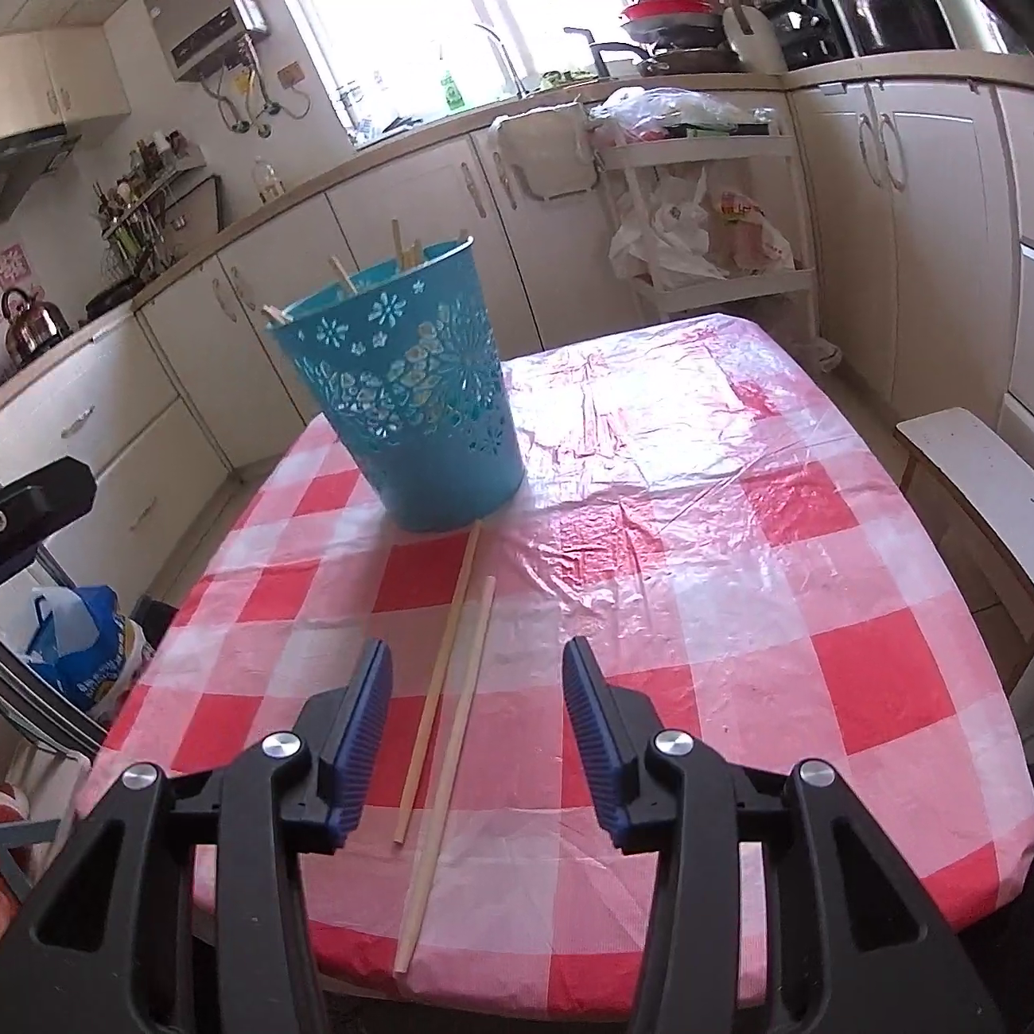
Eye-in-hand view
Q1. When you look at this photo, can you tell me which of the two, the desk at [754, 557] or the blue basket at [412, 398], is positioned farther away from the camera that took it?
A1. The blue basket sits farther back.

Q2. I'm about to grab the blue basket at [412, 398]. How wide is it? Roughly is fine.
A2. It measures about 0.11 metres.

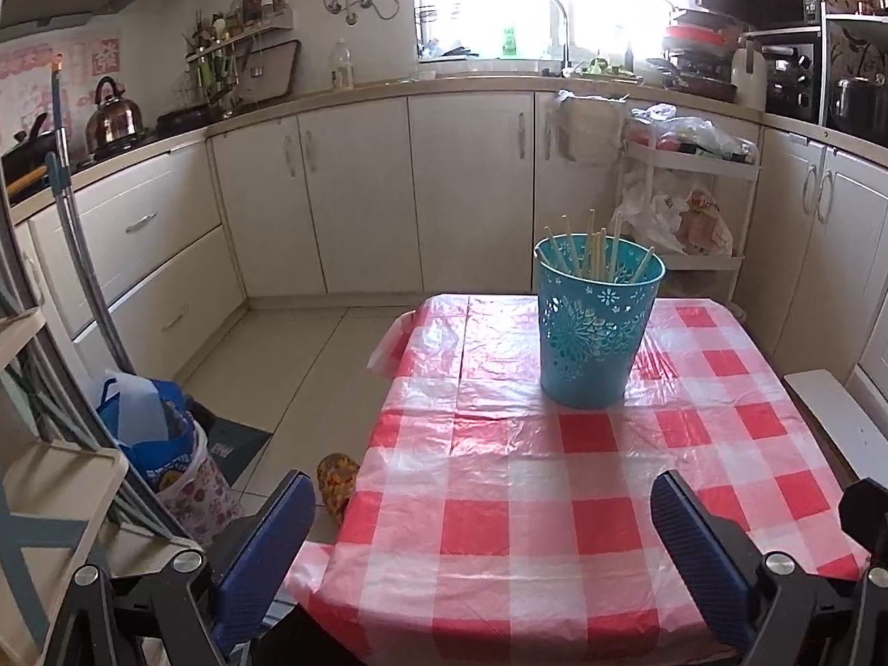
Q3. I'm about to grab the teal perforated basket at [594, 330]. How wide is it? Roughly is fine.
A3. It measures about 0.11 metres.

